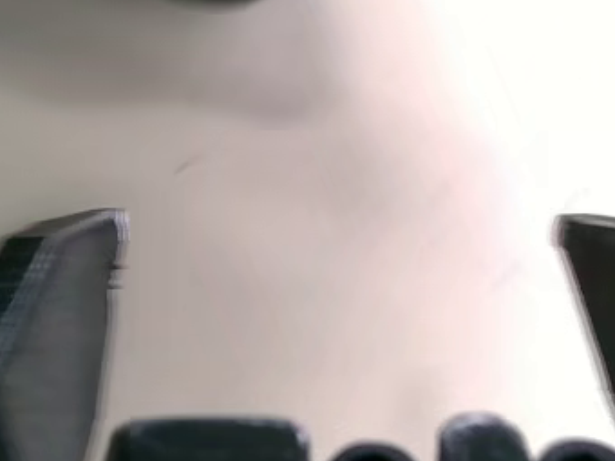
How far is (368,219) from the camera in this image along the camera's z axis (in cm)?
15.1

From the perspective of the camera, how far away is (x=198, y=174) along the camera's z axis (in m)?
0.12

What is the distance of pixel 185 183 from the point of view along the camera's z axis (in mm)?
119

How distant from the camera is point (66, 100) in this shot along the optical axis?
106 mm

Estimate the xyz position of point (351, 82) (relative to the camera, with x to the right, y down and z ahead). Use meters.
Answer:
(0.010, -0.034, 0.163)

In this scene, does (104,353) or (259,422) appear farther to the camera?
(104,353)

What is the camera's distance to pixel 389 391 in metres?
0.14

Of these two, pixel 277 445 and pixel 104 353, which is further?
pixel 104 353

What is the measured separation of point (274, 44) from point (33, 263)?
0.09 meters

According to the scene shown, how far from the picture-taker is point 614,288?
0.09 metres

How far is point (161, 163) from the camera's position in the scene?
11.6 cm

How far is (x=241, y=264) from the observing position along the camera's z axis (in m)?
0.12

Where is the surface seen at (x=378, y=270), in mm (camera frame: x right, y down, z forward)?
(15, 8, 148)

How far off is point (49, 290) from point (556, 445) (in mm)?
50

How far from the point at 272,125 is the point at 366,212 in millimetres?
28

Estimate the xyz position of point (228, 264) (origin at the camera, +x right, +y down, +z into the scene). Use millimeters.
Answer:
(-13, 6, 120)

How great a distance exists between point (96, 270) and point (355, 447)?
0.04 metres

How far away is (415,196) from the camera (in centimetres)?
16.5

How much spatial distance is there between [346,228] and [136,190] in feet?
0.16
